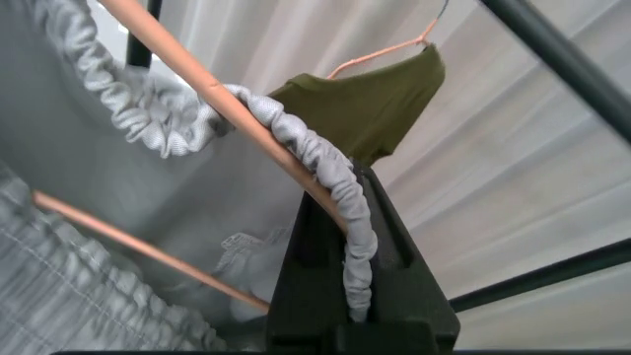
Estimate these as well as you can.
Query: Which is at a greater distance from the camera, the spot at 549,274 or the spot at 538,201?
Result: The spot at 538,201.
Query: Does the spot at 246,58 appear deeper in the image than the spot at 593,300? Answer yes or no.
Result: Yes.
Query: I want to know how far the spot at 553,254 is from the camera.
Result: 971 millimeters.
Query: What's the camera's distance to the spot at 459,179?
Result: 1025 millimeters.
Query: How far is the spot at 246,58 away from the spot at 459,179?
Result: 940 millimeters.
